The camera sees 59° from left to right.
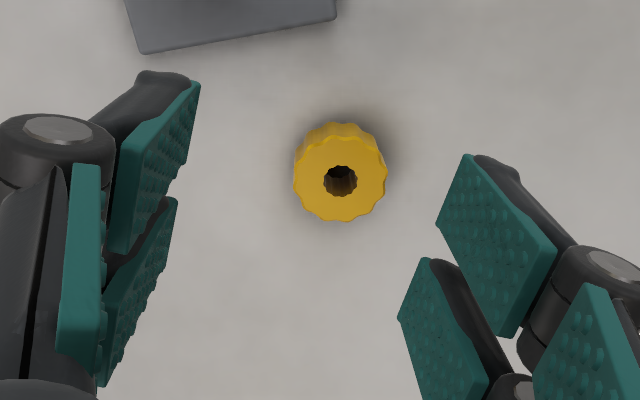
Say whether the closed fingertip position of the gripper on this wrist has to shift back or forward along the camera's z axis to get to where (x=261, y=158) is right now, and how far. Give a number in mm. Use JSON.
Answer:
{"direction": "forward", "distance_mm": 90}

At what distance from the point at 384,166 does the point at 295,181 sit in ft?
0.107

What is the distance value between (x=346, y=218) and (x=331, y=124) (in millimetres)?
35

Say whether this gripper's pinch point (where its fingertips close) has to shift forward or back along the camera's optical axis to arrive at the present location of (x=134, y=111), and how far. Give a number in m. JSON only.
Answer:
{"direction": "back", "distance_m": 0.032}

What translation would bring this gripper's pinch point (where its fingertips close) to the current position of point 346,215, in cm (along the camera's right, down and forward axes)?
(1.2, -0.3, 8.1)

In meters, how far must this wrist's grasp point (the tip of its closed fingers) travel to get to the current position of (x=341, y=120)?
0.094

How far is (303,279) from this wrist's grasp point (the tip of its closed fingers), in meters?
0.116

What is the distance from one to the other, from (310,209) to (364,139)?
3.2 centimetres

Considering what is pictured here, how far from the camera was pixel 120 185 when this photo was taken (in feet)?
0.292

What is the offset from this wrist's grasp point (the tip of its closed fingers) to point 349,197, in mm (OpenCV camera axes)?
(13, -10, 78)

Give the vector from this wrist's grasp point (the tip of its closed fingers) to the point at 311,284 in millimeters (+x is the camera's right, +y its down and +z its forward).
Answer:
(-1, 27, 115)

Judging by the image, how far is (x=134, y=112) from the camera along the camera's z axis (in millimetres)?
97

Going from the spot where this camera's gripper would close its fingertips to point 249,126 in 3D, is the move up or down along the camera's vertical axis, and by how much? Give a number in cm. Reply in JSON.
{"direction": "up", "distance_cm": 3.7}

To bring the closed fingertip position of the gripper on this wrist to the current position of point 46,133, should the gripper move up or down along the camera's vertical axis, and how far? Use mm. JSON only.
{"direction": "up", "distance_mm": 18}

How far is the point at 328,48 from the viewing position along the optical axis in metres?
0.202

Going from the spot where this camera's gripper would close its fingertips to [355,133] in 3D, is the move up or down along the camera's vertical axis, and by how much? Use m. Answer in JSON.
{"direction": "up", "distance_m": 0.033}

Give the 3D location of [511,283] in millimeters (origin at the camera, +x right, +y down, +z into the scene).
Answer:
(34, 15, 101)

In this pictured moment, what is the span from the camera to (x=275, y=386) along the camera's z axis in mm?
267

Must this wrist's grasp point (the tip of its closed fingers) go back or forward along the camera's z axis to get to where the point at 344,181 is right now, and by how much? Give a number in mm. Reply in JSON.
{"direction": "forward", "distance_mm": 89}

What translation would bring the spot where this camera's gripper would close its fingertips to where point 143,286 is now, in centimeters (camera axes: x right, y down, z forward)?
(-3.6, 0.9, -0.7)
